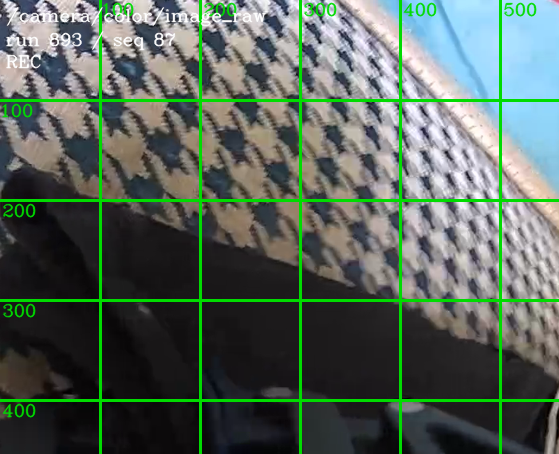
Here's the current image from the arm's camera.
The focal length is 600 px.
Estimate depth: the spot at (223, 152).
215mm

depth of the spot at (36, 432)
79mm

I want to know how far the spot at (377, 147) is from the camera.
297mm

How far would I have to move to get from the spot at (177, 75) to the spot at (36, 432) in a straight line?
161mm

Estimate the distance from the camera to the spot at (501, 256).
367mm

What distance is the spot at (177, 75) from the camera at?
214mm

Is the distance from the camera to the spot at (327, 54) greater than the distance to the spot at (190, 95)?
yes

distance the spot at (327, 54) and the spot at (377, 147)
55mm

